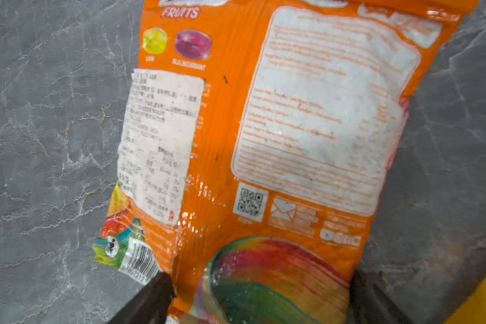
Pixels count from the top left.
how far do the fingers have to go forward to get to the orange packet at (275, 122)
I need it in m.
0.014m
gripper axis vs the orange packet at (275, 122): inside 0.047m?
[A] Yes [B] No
[B] No
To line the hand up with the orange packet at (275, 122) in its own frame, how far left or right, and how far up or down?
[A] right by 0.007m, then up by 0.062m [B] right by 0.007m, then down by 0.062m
[A] right by 0.007m, then up by 0.062m
